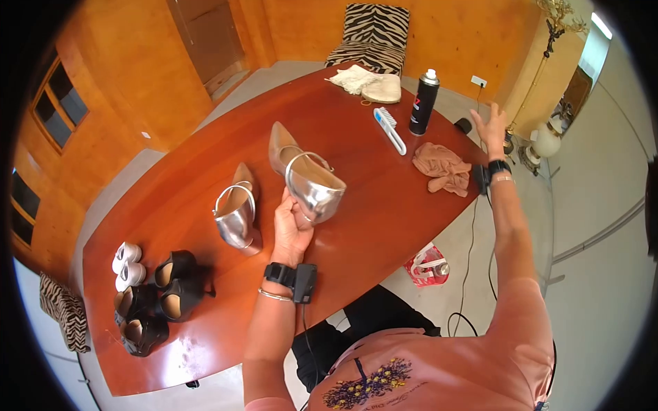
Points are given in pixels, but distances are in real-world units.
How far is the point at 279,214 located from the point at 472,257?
1.201 metres

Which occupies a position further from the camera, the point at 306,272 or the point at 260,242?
the point at 260,242

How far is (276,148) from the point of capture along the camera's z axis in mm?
387

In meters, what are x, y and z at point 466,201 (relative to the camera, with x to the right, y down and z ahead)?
(0.324, -0.011, 0.426)

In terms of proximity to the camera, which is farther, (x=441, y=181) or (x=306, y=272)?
(x=441, y=181)

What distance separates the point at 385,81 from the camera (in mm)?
617

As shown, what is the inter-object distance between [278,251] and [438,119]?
1.905ft

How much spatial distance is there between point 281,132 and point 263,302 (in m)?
0.329

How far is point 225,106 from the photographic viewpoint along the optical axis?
1890 millimetres

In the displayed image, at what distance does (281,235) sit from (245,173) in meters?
0.210

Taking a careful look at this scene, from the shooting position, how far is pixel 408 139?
1.888ft

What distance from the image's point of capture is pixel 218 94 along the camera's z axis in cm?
205.3

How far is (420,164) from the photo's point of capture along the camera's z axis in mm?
467

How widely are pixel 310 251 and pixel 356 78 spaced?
590 millimetres

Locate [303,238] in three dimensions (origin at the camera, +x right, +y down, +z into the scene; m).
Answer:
(-0.046, 0.061, 0.387)

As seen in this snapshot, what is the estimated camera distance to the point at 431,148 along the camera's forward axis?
0.462 metres

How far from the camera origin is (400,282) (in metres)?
1.108

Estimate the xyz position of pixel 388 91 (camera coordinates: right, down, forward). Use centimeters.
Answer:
(19.0, -37.1, 59.9)

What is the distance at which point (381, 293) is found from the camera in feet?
2.010

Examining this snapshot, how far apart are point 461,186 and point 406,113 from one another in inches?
12.01
